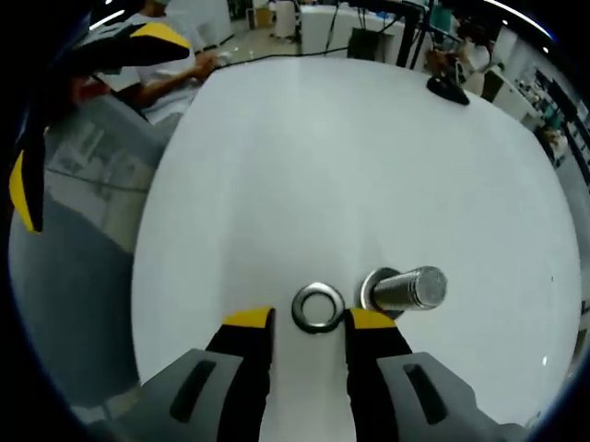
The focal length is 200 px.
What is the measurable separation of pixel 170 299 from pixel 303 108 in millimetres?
237

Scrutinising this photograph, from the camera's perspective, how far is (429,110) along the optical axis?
20.7 cm

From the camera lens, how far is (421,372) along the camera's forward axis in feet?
0.130

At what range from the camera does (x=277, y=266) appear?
133mm

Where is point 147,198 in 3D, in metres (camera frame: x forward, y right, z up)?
(0.161, -0.167, 0.029)

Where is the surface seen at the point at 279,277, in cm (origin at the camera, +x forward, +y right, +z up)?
(13.0, -1.6, -3.6)

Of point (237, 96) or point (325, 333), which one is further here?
point (237, 96)

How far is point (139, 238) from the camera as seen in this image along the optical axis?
0.470 ft

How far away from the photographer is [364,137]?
17.8cm

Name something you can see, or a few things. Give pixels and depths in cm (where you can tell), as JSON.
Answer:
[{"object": "large upright threaded steel bolt", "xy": [404, 287], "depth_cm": 7.1}, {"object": "small silver ring washer", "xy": [301, 310]}]

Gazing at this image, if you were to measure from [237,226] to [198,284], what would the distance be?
0.180 feet

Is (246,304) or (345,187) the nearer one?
(246,304)

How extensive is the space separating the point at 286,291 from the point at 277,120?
6.83 inches

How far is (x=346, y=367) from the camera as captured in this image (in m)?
0.104

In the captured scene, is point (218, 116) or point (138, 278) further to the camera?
point (218, 116)

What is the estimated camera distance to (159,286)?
126 mm

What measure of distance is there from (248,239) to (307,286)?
0.055m

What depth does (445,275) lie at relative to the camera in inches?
4.88
